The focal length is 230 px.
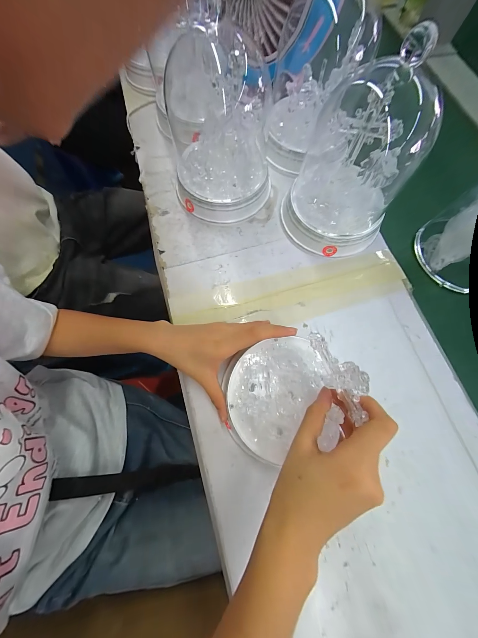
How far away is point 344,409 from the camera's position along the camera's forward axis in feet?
0.655

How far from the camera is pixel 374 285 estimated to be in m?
0.339

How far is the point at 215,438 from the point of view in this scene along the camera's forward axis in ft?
0.921

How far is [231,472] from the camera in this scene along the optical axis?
27.1 centimetres

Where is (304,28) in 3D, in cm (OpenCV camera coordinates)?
(9.1, -40.0, 32.3)

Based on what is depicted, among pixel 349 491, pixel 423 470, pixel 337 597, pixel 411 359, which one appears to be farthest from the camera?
pixel 411 359

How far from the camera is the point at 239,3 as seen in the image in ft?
1.159

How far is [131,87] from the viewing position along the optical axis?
1.520ft

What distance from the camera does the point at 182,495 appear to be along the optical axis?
38.9 centimetres

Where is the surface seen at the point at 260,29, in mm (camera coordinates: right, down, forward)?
(36, -486, 394)

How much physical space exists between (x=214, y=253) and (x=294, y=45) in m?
0.326

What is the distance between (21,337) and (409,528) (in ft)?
1.581

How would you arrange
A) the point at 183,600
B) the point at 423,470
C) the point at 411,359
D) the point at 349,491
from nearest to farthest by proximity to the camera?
the point at 349,491, the point at 423,470, the point at 411,359, the point at 183,600

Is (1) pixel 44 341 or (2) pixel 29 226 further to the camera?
(2) pixel 29 226

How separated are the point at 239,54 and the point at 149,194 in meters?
0.218

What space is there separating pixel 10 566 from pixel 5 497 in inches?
2.48

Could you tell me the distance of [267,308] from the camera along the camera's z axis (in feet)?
1.082

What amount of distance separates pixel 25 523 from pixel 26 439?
3.38 inches

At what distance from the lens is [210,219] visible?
0.364 metres

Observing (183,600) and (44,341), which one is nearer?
(44,341)

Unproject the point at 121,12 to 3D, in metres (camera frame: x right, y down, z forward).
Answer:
(-0.052, -0.134, 0.103)

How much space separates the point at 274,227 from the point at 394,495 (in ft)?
1.237

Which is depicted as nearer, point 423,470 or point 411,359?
point 423,470
